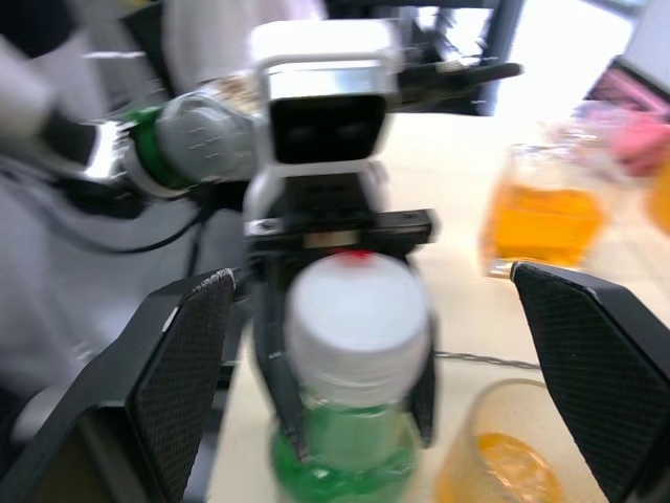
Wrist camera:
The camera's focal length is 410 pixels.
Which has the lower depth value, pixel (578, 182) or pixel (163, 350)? pixel (163, 350)
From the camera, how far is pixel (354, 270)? 12.4cm
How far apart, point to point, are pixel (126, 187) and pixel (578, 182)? 37.5cm
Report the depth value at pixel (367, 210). 16.6cm
